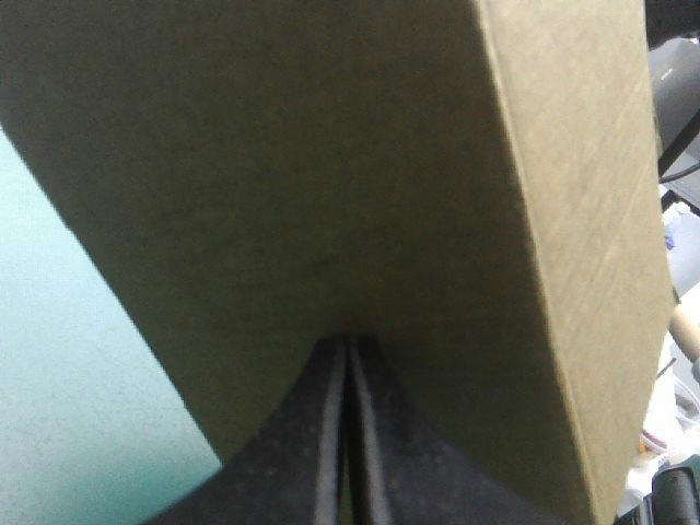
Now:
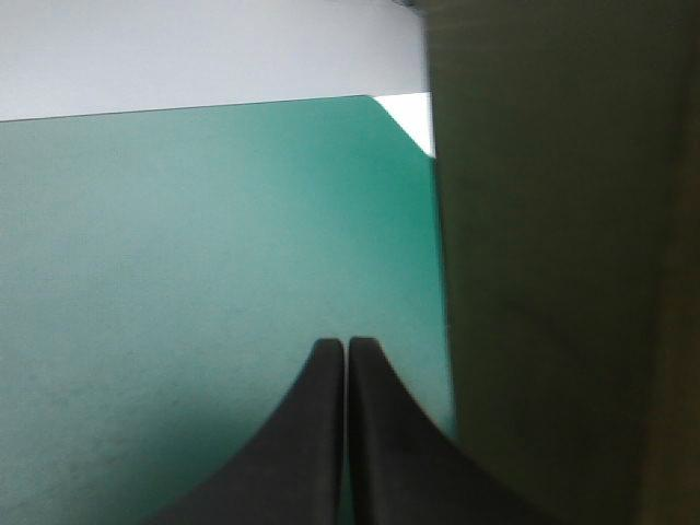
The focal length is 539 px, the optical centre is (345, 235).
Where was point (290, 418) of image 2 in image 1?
on the gripper
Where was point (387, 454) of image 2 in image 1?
on the gripper
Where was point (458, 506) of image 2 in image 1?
on the gripper
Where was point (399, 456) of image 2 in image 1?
on the gripper
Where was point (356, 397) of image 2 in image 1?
on the gripper
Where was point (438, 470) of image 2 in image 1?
on the gripper
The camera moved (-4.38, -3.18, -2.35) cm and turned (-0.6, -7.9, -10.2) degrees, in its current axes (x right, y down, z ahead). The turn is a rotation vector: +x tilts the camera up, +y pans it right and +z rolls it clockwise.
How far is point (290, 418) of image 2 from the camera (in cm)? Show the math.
Same point in image 1: it moves with the camera, so can't triangulate
Depth ≈ 8.3 cm
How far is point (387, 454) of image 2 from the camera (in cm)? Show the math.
Same point in image 1: it moves with the camera, so can't triangulate
Depth ≈ 7.4 cm
